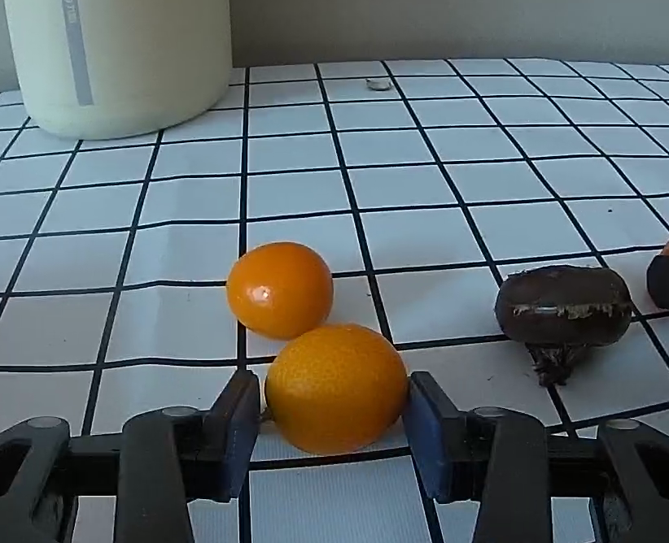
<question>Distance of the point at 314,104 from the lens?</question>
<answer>34.8 cm</answer>
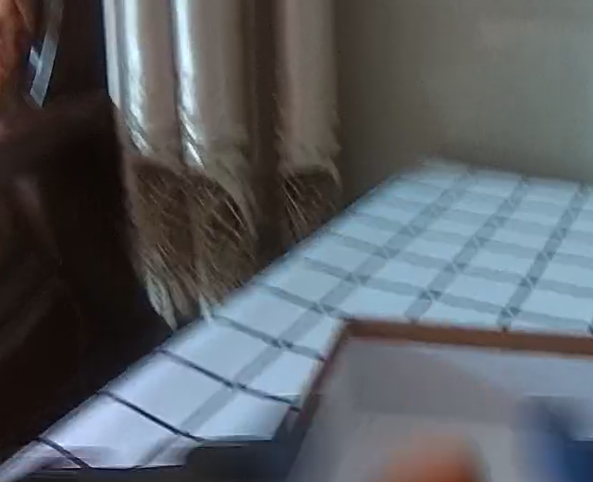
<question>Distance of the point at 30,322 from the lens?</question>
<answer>65.4 cm</answer>
